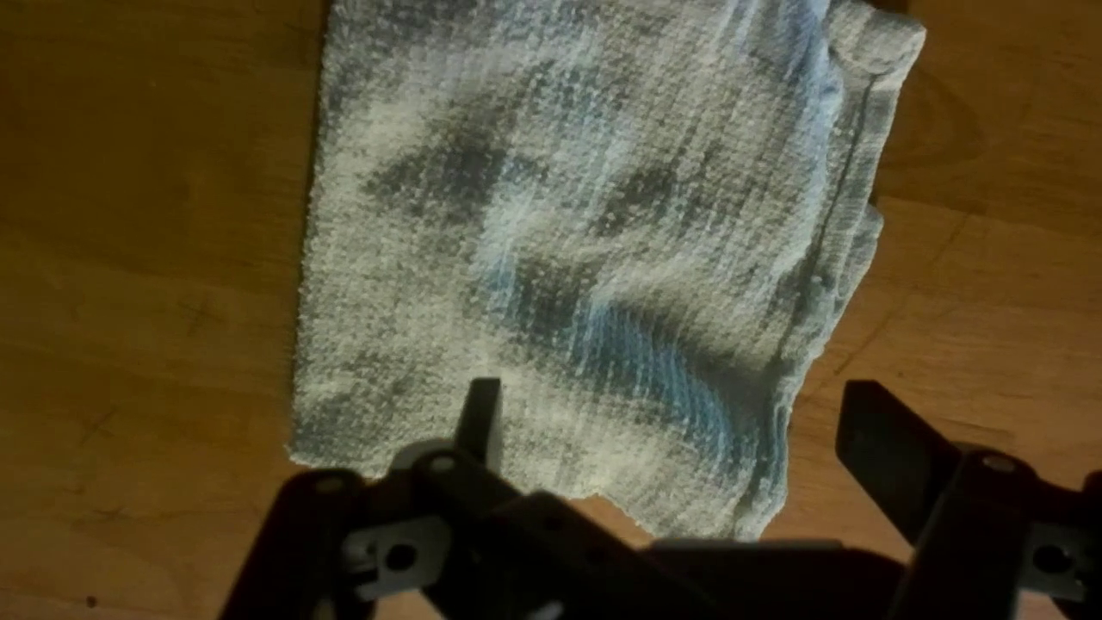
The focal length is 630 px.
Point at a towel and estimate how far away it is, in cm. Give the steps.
Position in the image: (595, 222)
Endpoints: (308, 222), (860, 278)
Size in the image = sqrt((860 - 308)^2 + (278 - 222)^2) = 555 px
Physical size ≈ 18.5 cm
Depth = focal length * physical size / size in the image = 630 * 18.5 / 555 = 21.0 cm
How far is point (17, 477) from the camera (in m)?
0.252
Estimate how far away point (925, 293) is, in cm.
23.3
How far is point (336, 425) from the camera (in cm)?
22.9
